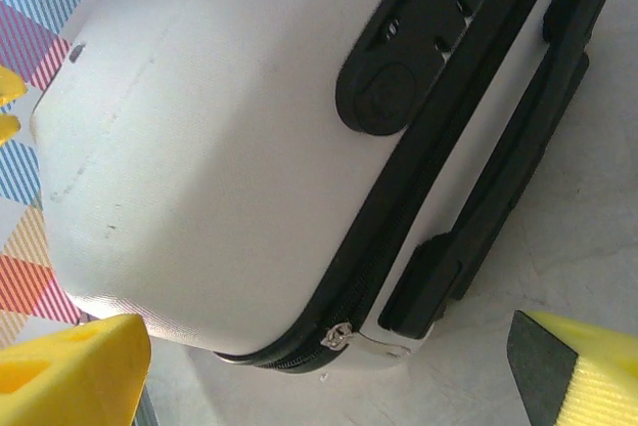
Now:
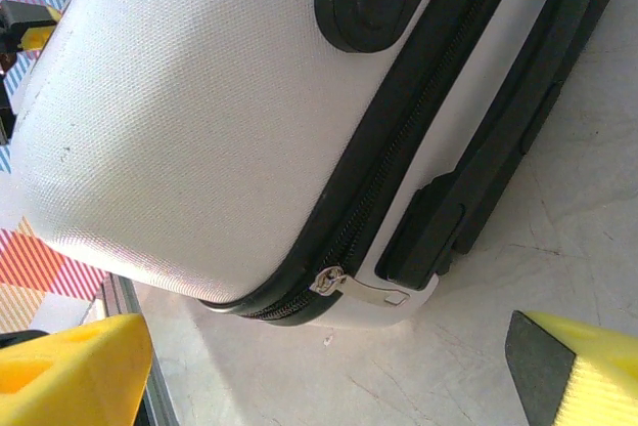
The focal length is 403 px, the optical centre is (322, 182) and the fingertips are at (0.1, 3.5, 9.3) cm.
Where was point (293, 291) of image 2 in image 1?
[304, 345]
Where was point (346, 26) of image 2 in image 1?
[363, 116]
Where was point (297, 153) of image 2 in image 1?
[313, 223]
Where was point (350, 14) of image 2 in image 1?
[368, 106]
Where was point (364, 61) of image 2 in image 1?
[375, 142]
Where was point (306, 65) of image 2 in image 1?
[326, 147]
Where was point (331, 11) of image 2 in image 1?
[352, 104]
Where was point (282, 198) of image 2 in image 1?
[298, 265]
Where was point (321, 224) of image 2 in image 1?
[332, 285]
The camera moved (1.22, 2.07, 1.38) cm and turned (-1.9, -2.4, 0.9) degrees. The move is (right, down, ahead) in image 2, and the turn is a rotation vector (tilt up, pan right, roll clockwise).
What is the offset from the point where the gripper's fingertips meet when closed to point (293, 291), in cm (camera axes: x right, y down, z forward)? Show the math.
Same point in image 1: (304, 345)
Lens distortion: small
Without the rotation = (304, 345) rotated by (1.9, 2.4, -0.9) degrees = (323, 330)
Disparity in y = 330 - 291 = 39 px
Pixels from centre = 330 - 182 = 148 px
Depth = (focal length * move down - pixels from centre * move ahead) / disparity = (403 * 2.07 - 148 * 1.38) / 39 = (834.21 - 204.24) / 39 = 629.97 / 39 = 16.2 cm
Right of the camera = (x - centre x) * depth / focal length = (293 - 322) * 16.2 / 403 = -1.2 cm
Down from the camera = (y - centre y) * depth / focal length = (291 - 182) * 16.2 / 403 = 4.4 cm
Offset = (right, down, depth) - fingertips = (-1.2, 4.4, 16.2) - (0.1, 3.5, 9.3) = (-1.3, 0.9, 6.9) cm
If I closed now, would that point be between the fingertips? no
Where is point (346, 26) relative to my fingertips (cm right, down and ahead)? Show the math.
Same point in image 1: (363, 116)
Lens distortion: small
Without the rotation = (363, 116) rotated by (1.9, 2.4, -0.9) degrees = (379, 101)
Disparity in y = 101 - 26 = 75 px
Pixels from centre = 101 - 182 = -81 px
Depth = (focal length * move down - pixels from centre * move ahead) / disparity = (403 * 2.07 - (-81) * 1.38) / 75 = (834.21 - (-111.78)) / 75 = 945.99 / 75 = 12.6 cm
Right of the camera = (x - centre x) * depth / focal length = (346 - 322) * 12.6 / 403 = 0.8 cm
Down from the camera = (y - centre y) * depth / focal length = (26 - 182) * 12.6 / 403 = -4.9 cm
Offset = (right, down, depth) - fingertips = (0.8, -4.9, 12.6) - (0.1, 3.5, 9.3) = (0.7, -8.4, 3.3) cm
If I closed now, would that point be between the fingertips? no
